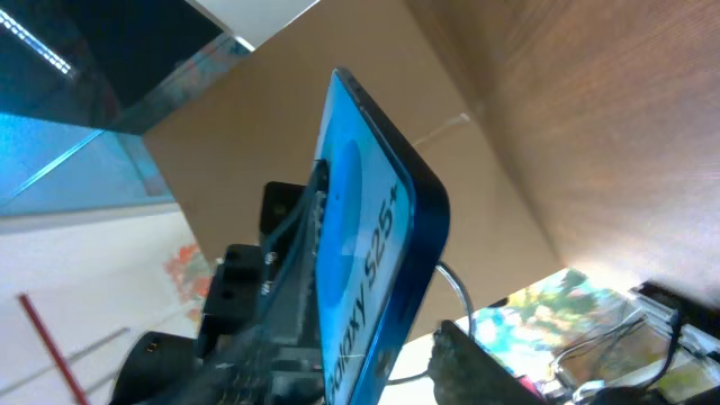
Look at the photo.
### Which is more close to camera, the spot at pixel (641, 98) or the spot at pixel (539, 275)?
The spot at pixel (641, 98)

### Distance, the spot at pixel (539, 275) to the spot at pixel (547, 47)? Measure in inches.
23.0 inches

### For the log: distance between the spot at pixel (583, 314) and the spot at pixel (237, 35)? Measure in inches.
97.3 inches

